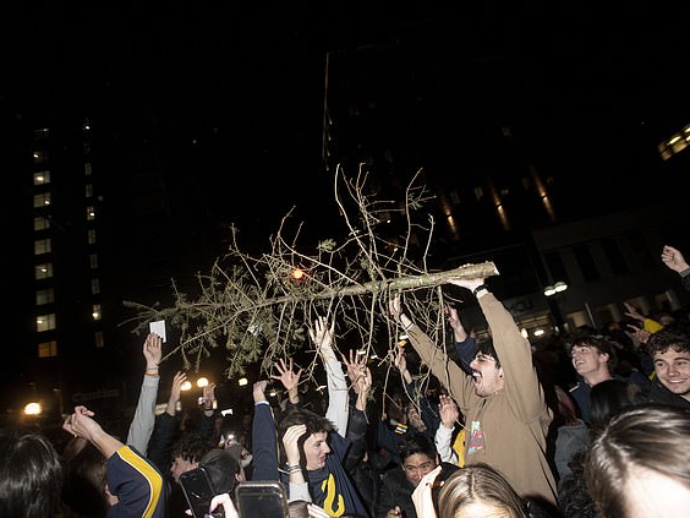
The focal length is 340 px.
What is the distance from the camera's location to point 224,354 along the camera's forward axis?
26.5 meters

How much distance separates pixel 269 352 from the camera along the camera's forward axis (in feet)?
13.6

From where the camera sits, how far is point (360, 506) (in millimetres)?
3413

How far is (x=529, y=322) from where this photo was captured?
2732 cm

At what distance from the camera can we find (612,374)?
4583 mm

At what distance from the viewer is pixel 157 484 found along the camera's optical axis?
2.51 metres

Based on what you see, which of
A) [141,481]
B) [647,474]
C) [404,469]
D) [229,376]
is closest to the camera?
[647,474]

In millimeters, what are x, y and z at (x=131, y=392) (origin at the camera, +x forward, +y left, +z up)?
(28000, 17575, -10994)

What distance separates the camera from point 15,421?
1697cm

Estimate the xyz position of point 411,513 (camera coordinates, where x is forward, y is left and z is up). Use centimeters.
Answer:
(409, -80, -306)

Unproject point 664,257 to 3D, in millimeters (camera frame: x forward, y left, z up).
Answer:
(4964, -4634, 14)

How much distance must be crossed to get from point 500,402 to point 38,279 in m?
62.4

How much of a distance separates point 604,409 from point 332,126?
36169 millimetres

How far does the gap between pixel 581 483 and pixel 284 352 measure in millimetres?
2882

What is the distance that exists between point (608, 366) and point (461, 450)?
7.46 ft

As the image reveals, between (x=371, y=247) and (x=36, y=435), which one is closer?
(x=36, y=435)

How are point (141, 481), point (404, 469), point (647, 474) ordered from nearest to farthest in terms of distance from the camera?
1. point (647, 474)
2. point (141, 481)
3. point (404, 469)

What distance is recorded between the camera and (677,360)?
11.4 ft

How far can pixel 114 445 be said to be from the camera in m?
2.64

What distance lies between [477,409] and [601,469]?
2.00 m

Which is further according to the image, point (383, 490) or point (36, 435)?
point (383, 490)

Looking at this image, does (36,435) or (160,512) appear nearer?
(36,435)

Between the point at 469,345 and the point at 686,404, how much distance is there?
2026 mm
